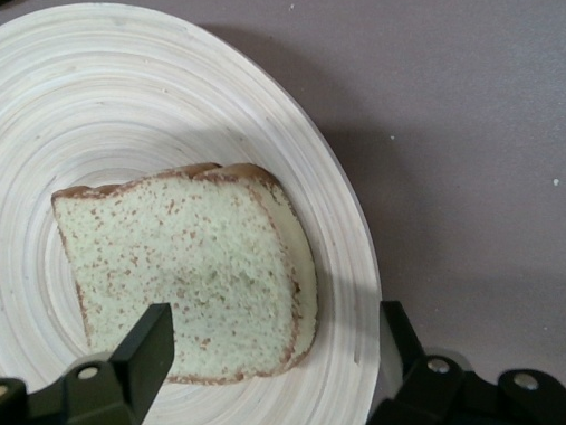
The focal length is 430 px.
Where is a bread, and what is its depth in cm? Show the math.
Position in the image: (205, 238)
Edge pixels: (170, 169), (210, 382)
Apparent size = √((210 - 170)² + (382 - 169)²) = 217 px
Physical size ≈ 10.3 cm
Distance from the camera = focal length × physical size / apparent size = 430 × 10.3 / 217 = 20.4 cm
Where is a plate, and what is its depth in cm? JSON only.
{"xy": [92, 93], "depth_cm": 23.6}
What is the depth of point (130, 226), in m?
0.21
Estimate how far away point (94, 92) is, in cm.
23.5
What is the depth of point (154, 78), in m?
0.22
